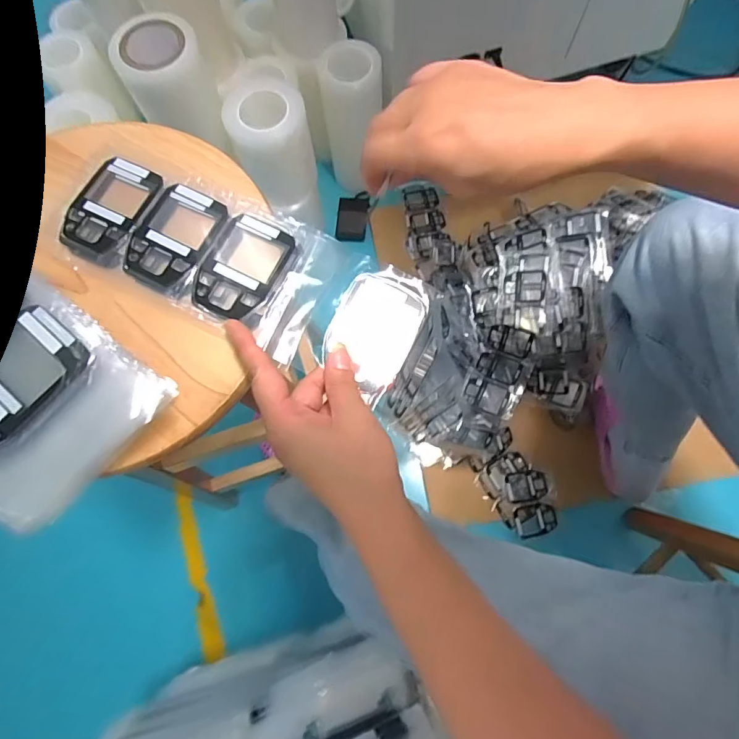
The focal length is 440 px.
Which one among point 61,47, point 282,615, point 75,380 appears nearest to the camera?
point 75,380

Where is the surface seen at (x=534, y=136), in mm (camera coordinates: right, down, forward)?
(95, -134, 253)

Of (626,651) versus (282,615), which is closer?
(626,651)

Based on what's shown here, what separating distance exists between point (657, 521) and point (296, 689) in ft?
2.17

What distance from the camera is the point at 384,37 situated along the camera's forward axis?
0.93 meters

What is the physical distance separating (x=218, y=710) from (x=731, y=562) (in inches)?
25.93

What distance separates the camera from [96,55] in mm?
871

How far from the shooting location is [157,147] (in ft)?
1.18

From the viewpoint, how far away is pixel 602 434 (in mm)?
844

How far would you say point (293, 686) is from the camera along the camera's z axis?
0.42 m

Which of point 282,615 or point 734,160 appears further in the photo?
point 282,615

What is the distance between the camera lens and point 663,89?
260 mm

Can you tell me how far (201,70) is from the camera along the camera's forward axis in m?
0.70

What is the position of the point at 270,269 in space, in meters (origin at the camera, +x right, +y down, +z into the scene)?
(-0.073, -0.074, 0.325)

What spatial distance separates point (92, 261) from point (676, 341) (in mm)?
585

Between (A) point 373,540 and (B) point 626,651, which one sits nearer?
(A) point 373,540

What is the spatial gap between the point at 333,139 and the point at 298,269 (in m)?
0.73

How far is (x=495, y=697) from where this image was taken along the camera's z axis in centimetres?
22.0

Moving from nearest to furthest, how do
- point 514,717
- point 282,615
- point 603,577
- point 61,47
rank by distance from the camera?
point 514,717 → point 603,577 → point 282,615 → point 61,47

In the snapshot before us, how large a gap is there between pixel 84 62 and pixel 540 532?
1270mm

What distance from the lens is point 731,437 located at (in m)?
0.45

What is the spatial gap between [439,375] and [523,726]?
633mm

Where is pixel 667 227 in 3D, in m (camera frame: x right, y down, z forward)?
(0.344, -0.164, 0.507)
